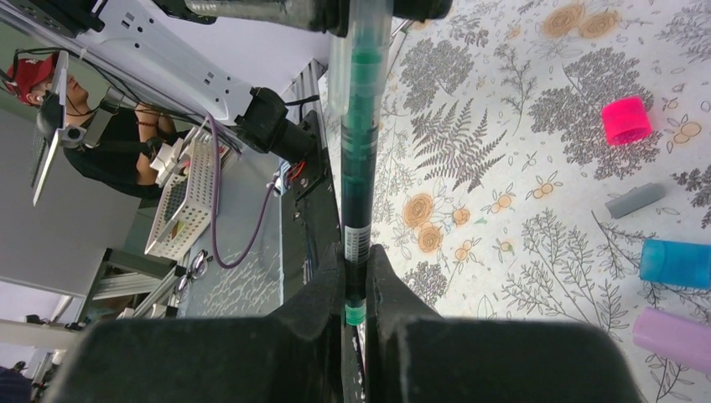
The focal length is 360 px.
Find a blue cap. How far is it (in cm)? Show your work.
Position in the image: (675, 264)
Opposite edges: (674, 284), (679, 243)
Size in pixels = sqrt((679 - 674)^2 + (284 - 243)^2) = 41 px
Physical size ≈ 2.5 cm
Distance = focal length * physical size / size in pixels = 360 * 2.5 / 41 = 22.0 cm
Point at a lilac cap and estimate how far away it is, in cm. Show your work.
Position in the image: (667, 335)
Opposite edges: (669, 359), (682, 318)
Size in pixels = sqrt((682 - 669)^2 + (359 - 318)^2) = 43 px
Physical size ≈ 2.3 cm
Distance = focal length * physical size / size in pixels = 360 * 2.3 / 43 = 19.3 cm
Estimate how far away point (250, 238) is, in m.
0.68
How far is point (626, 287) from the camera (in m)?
0.23
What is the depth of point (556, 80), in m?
0.34
